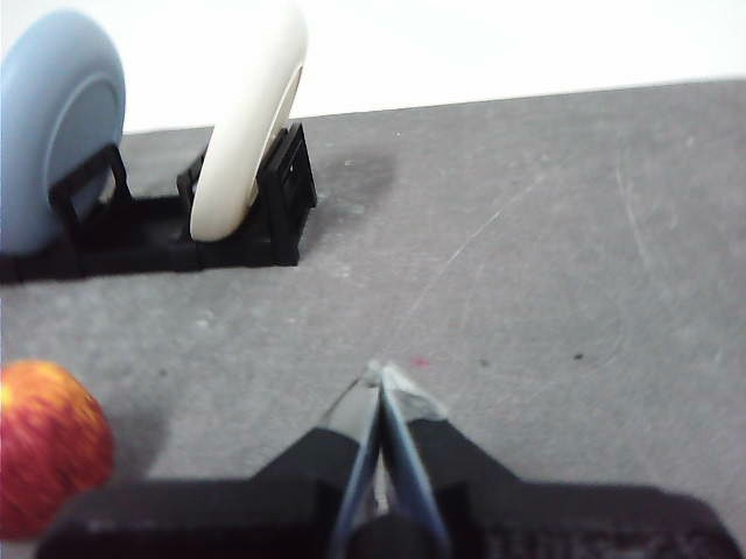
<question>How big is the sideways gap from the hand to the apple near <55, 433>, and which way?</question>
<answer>Left by 14.0 cm</answer>
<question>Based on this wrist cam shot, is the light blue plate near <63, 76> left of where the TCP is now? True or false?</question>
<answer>True</answer>
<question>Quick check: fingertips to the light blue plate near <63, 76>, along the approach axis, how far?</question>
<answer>~29.2 cm</answer>
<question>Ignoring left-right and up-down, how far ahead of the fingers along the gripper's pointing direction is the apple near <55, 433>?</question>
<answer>~7.2 cm</answer>
